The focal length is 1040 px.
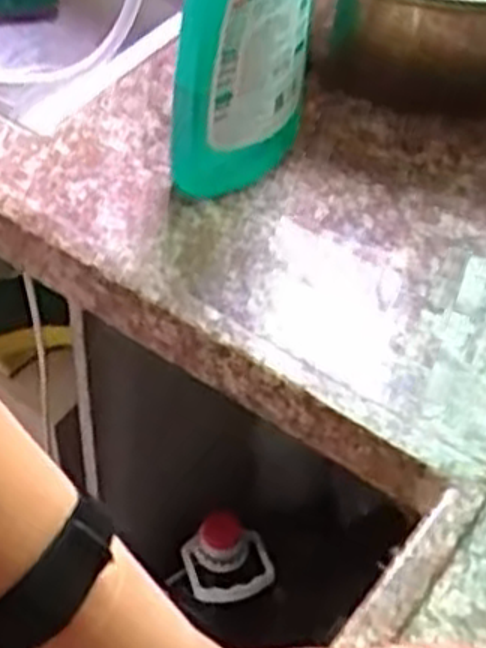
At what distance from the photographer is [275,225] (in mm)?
620

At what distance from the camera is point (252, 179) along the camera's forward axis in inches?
25.51

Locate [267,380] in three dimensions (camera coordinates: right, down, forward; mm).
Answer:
(13, 30, 552)

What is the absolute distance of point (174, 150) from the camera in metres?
0.62

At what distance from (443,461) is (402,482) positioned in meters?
0.02

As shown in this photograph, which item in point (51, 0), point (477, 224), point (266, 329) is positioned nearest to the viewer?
point (266, 329)

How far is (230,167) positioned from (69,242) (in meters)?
0.11

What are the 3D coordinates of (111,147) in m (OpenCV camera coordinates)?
(-0.083, -0.111, 0.652)

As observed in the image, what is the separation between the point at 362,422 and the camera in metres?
0.53

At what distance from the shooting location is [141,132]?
0.66m

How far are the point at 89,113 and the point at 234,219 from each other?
0.13 meters

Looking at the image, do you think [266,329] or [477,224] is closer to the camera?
[266,329]

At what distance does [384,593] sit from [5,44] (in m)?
0.70

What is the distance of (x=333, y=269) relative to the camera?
606 millimetres

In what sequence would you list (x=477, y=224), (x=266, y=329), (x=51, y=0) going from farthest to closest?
(x=51, y=0), (x=477, y=224), (x=266, y=329)

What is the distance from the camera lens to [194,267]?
58.9 centimetres

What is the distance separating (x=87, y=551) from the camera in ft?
1.16

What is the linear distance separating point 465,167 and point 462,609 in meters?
0.30

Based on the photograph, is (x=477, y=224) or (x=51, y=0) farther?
(x=51, y=0)

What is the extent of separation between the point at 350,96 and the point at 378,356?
0.767 feet

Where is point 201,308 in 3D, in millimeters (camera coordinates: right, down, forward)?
(-23, -9, 571)

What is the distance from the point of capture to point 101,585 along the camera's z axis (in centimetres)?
36.3

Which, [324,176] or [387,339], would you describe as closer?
[387,339]
